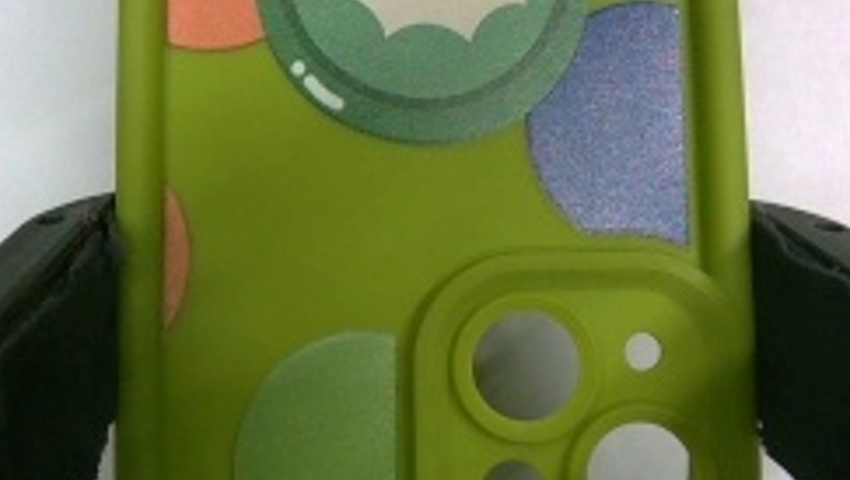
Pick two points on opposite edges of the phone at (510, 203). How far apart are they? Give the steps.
True size ~ 6.8 cm
Edges: (120, 203), (746, 203)
Apparent size = 746 - 120 = 626 px
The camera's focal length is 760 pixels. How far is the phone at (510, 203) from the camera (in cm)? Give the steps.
Depth = focal length * true size / apparent size = 760 * 6.8 / 626 = 8.3 cm
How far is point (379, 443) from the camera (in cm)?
8.1
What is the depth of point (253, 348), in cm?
8.1
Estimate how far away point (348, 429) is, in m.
0.081
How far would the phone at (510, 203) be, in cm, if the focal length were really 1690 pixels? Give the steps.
Depth = focal length * true size / apparent size = 1690 * 6.8 / 626 = 18.4 cm
